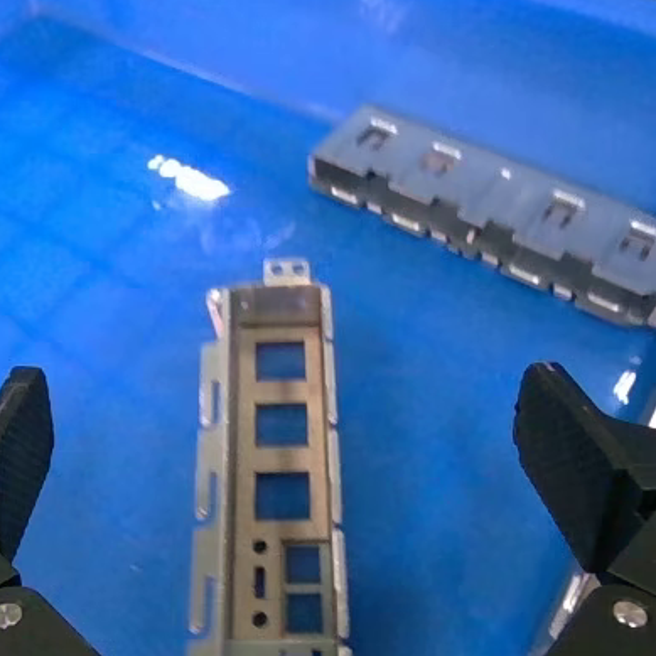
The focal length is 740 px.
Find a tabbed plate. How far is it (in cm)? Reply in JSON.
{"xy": [501, 216], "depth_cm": 20.1}
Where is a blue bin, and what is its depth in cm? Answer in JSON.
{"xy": [535, 24], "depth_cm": 18.9}
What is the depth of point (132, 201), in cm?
24.8
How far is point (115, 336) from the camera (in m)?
0.22
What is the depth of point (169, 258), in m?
0.23
